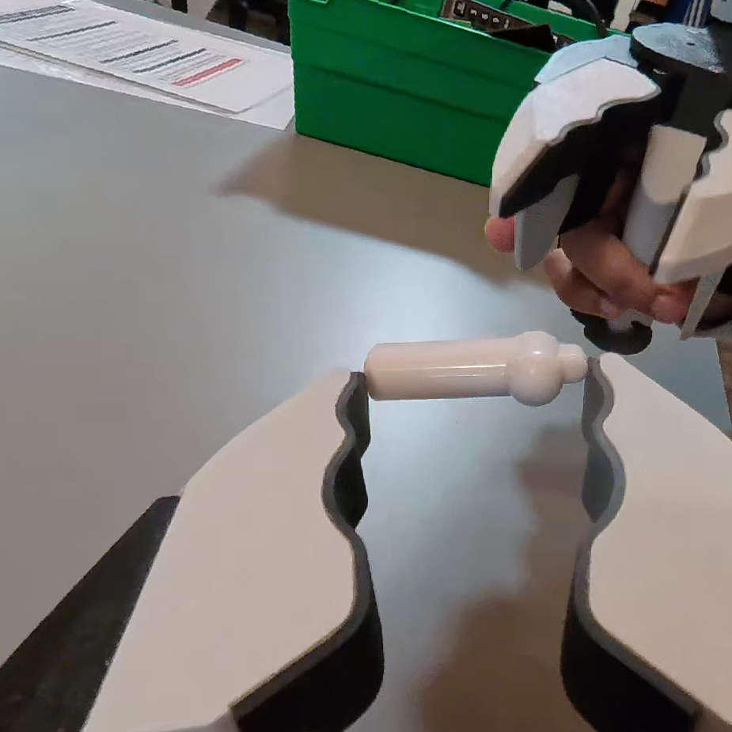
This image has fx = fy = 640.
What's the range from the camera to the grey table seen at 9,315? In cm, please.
29.6
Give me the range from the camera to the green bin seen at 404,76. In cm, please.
46.5
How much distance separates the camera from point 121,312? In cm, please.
30.7
